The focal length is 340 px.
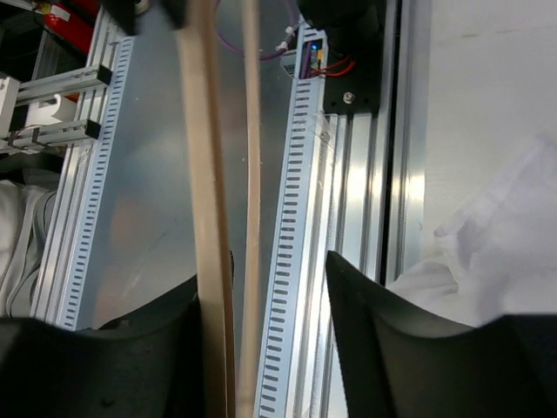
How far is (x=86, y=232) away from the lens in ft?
1.906

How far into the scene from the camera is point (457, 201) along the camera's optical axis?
1.158 feet

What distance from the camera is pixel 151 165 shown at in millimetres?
547

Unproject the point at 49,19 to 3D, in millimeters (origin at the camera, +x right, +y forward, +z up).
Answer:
(-1180, 1710, 979)

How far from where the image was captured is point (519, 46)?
35.7 cm

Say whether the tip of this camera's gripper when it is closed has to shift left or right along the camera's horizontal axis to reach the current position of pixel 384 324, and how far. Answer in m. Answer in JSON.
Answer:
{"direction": "right", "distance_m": 0.023}

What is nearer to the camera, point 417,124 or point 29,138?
point 417,124

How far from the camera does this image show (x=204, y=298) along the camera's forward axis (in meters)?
0.095

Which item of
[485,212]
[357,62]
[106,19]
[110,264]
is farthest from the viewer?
[106,19]

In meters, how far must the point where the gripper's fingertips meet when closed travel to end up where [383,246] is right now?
0.259

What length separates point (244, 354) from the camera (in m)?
0.418

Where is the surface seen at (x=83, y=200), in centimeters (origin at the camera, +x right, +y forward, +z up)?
(-35.3, 60.0, 2.1)

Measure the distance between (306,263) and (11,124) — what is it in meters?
0.736

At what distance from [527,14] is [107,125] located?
63.3 cm

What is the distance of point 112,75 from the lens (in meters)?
0.636

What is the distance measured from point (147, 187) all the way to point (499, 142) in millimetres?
481

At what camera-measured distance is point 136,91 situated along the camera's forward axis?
600mm

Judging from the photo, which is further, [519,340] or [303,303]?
[303,303]

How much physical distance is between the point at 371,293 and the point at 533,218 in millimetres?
313

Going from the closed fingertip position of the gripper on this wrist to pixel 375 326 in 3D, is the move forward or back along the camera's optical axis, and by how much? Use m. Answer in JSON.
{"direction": "back", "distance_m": 0.078}

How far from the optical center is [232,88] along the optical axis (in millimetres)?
508

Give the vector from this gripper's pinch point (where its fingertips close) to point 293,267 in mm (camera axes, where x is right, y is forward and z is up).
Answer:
(16, 265, -47)

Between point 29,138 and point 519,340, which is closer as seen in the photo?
point 519,340

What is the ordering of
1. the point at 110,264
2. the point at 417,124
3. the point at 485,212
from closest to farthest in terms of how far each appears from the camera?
1. the point at 485,212
2. the point at 417,124
3. the point at 110,264

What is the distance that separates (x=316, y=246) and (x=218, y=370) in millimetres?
316

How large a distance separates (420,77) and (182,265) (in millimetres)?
393

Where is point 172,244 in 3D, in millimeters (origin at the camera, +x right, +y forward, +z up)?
(-160, 498, -46)
